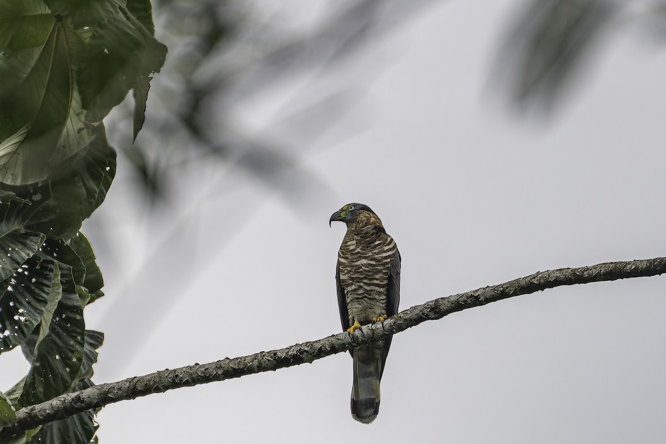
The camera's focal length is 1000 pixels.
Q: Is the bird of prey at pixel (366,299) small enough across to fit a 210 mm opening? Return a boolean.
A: True
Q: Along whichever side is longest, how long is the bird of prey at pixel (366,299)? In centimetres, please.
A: 41.5 cm.
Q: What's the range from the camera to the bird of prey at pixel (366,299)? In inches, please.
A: 73.6 in.
